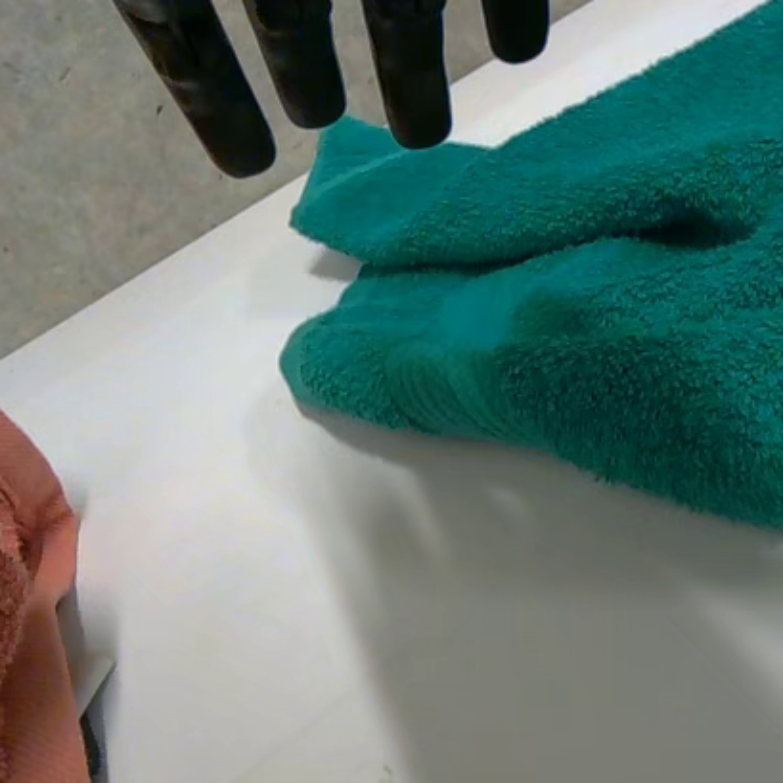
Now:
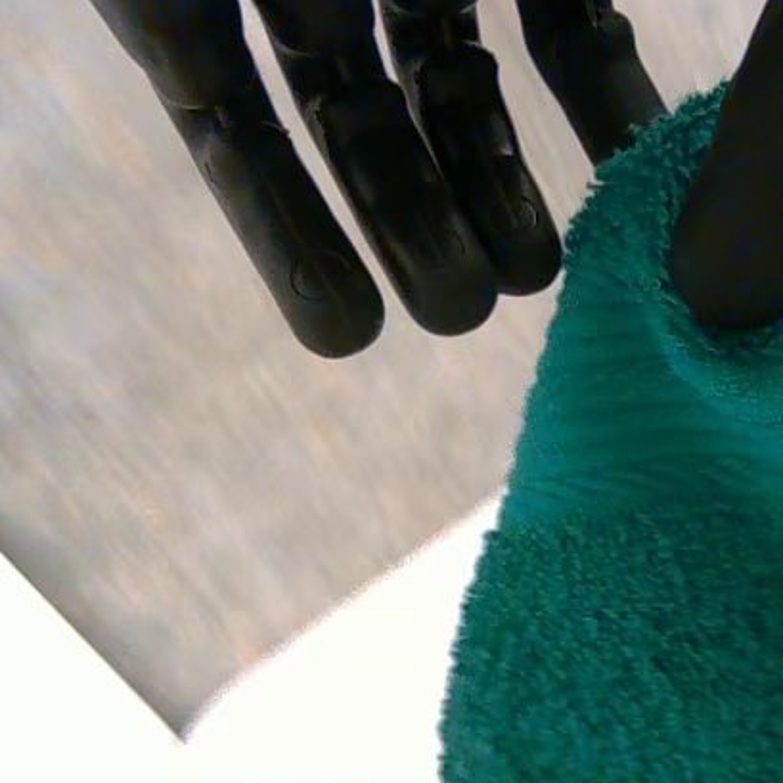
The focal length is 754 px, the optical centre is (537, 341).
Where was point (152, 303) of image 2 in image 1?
out of view
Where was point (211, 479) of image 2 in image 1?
out of view
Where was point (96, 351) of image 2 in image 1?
out of view
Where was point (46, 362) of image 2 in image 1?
out of view
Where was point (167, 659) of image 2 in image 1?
out of view
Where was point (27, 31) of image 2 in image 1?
out of view
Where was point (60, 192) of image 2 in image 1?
out of view
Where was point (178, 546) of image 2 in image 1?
out of view
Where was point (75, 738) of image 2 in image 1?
out of view
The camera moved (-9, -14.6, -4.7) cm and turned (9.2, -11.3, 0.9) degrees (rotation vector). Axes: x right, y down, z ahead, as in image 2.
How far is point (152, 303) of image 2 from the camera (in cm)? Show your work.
In image 1: out of view, so can't triangulate
Estimated depth ≈ 61.4 cm
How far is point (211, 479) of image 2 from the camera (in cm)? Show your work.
In image 1: out of view, so can't triangulate
Estimated depth ≈ 65.6 cm
